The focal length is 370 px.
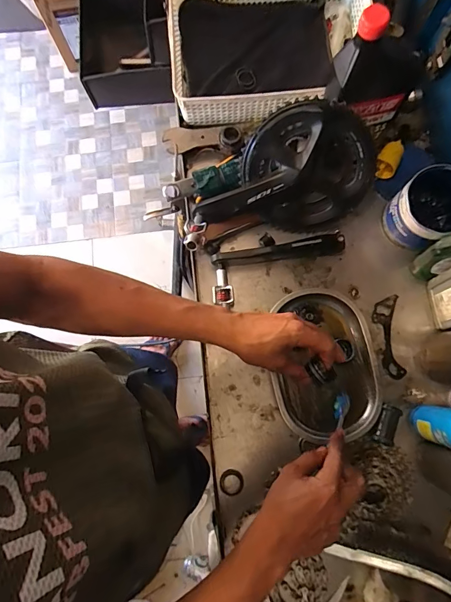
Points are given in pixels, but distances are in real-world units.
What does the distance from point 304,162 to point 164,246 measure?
110.9 cm

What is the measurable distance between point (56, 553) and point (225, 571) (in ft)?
0.70

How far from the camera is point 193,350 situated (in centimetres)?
140.3

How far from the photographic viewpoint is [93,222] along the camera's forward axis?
1.54 m

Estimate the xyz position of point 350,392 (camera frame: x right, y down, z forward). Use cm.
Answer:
(18.6, 13.6, 55.6)

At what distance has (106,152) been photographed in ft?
5.25

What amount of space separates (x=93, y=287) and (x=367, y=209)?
0.47m

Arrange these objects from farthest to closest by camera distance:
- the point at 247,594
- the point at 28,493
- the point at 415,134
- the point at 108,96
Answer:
the point at 108,96 → the point at 415,134 → the point at 247,594 → the point at 28,493

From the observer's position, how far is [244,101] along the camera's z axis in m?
0.60

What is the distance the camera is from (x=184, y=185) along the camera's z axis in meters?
0.59

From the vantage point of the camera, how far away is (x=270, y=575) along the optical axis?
392mm

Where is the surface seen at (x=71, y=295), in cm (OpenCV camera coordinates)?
(-16.3, -0.5, 39.3)

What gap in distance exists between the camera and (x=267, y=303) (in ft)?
1.93

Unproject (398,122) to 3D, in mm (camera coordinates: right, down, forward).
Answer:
(289, -298, 623)

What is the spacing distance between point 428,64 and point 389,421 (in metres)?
0.56

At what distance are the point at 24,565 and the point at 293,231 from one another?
541 millimetres

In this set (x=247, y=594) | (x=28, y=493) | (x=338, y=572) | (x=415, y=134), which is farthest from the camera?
(x=415, y=134)

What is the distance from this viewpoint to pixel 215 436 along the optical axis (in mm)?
553

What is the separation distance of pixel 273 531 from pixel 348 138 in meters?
0.49

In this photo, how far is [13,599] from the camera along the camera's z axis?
0.20 m

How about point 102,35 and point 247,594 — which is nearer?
point 247,594

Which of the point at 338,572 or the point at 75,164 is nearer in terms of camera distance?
the point at 338,572

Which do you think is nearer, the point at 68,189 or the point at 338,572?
the point at 338,572
